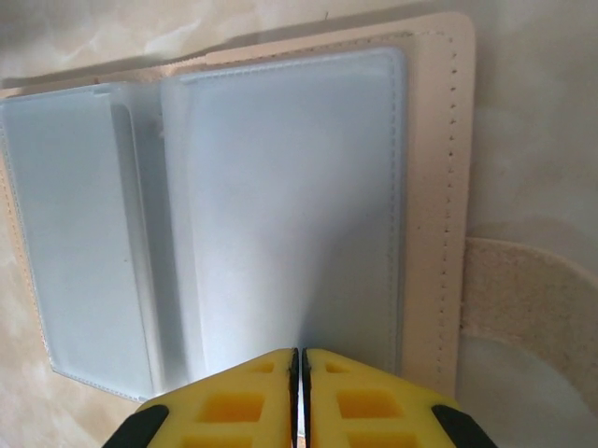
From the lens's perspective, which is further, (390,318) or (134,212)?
(134,212)

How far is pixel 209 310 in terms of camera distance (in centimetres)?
10.4

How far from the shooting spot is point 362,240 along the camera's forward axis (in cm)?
8.1

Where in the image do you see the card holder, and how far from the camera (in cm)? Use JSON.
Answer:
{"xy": [280, 187], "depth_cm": 8.5}

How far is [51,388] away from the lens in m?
0.167

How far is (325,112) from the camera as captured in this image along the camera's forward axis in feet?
0.253

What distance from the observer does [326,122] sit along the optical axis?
0.255 ft

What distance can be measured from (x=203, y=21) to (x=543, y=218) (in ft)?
0.294

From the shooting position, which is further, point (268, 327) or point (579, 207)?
point (268, 327)

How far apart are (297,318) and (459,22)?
0.072m

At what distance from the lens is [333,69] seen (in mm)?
75

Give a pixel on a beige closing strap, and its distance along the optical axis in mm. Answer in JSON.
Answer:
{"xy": [528, 290], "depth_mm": 73}

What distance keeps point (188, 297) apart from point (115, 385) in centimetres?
5.0

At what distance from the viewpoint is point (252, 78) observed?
82 mm

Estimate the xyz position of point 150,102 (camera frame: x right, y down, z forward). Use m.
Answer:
(-0.039, -0.033, 0.096)

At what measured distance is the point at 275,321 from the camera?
0.095 meters

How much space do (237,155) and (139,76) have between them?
4.5 centimetres

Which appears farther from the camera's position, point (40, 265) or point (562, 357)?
point (40, 265)

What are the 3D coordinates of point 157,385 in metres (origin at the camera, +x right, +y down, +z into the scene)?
(-0.046, 0.051, 0.117)
